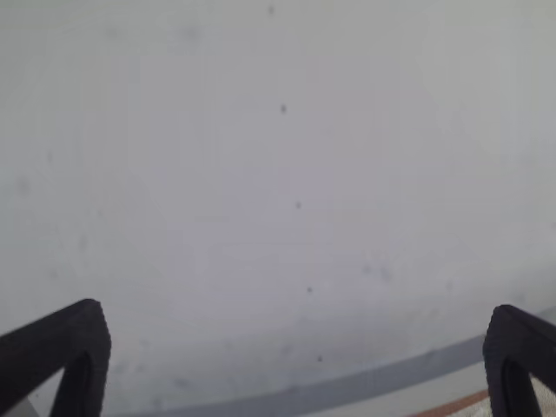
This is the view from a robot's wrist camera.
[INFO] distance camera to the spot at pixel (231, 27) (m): 0.326
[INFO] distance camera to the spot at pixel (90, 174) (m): 0.344
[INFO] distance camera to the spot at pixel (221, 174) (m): 0.372
